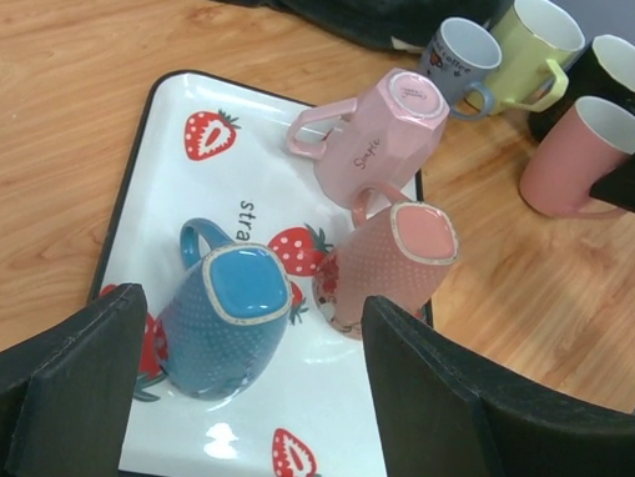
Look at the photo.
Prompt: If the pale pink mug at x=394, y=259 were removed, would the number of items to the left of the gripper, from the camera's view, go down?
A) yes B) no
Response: B)

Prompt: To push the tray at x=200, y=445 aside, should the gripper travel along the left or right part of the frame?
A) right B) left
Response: B)

